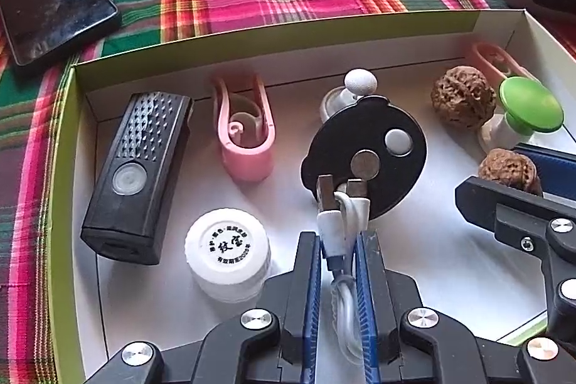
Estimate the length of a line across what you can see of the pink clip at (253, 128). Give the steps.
Actual size ≈ 2.2 cm
Edges: (217, 131), (274, 127)
Size in pixels = √((274 − 217)² + (131 − 127)²) = 57 px
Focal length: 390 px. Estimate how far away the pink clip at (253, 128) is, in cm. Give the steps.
Depth = focal length × actual size ÷ size in pixels = 390 × 2.2 ÷ 57 = 15.1 cm
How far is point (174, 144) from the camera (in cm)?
13.1
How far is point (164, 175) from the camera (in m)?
0.122
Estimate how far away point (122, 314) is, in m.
0.108
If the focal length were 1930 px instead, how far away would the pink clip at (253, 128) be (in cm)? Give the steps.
Depth = focal length × actual size ÷ size in pixels = 1930 × 2.2 ÷ 57 = 74.5 cm
